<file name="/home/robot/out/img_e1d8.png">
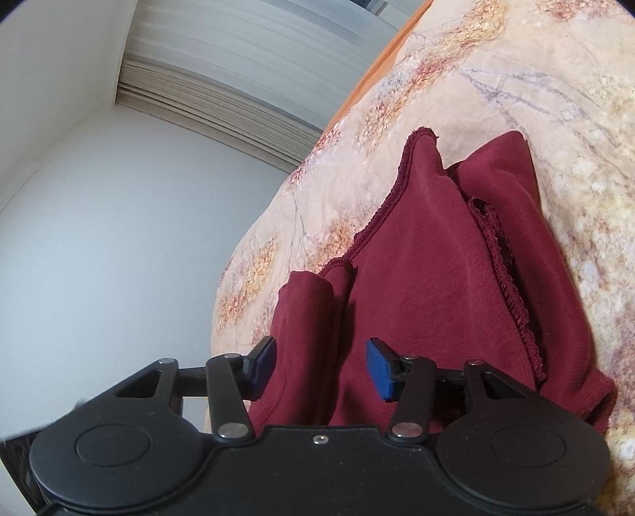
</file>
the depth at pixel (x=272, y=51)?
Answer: About 182.7 cm.
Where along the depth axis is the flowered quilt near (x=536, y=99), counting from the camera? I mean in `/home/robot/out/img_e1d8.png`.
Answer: I'd say 11.7 cm.
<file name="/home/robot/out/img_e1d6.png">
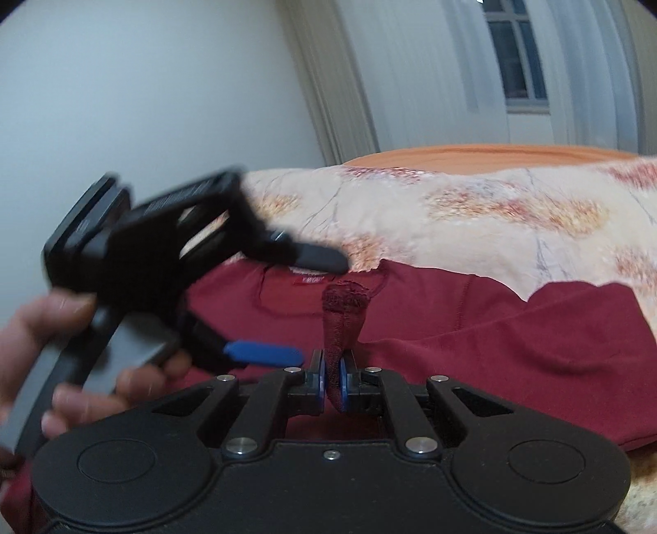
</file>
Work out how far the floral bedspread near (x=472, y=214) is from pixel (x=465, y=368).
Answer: Somewhere around 25.0 cm.
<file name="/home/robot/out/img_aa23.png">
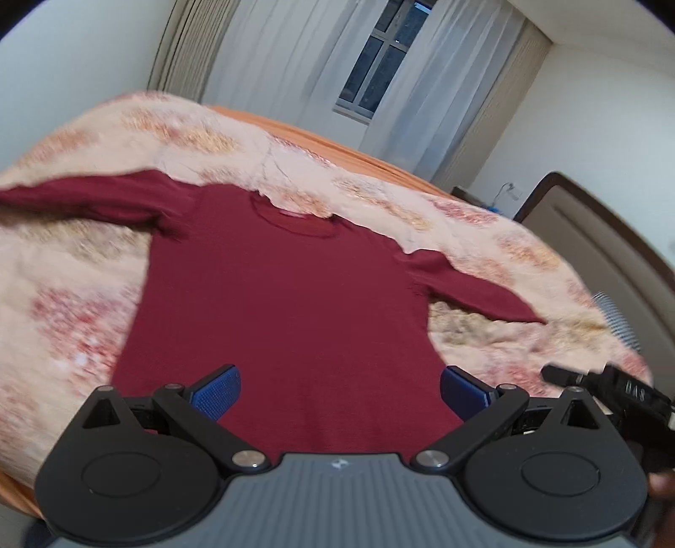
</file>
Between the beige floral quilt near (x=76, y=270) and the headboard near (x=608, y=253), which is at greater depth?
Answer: Probably the headboard.
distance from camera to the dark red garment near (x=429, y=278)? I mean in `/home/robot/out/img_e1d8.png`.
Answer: Its depth is about 14.9 cm.
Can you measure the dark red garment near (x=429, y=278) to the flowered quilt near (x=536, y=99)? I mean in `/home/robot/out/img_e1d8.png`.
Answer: Close to 13.0 cm.
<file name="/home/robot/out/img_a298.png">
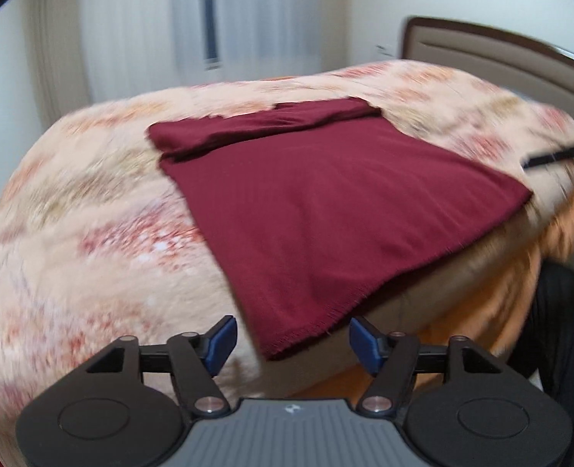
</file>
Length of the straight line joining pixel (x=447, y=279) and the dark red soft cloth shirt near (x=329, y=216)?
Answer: It's about 12.9 cm.
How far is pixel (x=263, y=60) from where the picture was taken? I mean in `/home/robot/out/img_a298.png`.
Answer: It's about 246.1 cm away.
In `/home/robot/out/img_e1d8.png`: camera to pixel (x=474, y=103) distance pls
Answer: Somewhere near 16.7 cm.
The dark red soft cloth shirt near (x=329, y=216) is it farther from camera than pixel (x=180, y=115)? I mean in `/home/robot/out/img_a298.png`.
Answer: no
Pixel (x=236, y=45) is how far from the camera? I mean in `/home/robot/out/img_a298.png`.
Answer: Looks like 228.2 cm.
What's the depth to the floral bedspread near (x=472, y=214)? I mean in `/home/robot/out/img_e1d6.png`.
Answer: 36.6 cm.
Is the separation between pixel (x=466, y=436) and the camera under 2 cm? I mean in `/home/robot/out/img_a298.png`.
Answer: no
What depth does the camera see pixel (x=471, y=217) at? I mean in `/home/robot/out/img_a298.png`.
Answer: Estimated at 26.4 cm.
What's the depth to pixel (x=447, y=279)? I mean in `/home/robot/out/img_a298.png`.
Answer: It's about 23.8 cm away.
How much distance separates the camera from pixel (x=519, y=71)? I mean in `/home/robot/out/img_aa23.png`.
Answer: The camera is 205.2 cm from pixel (x=519, y=71).
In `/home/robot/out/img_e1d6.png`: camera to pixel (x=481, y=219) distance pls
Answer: Its depth is about 34.7 cm.
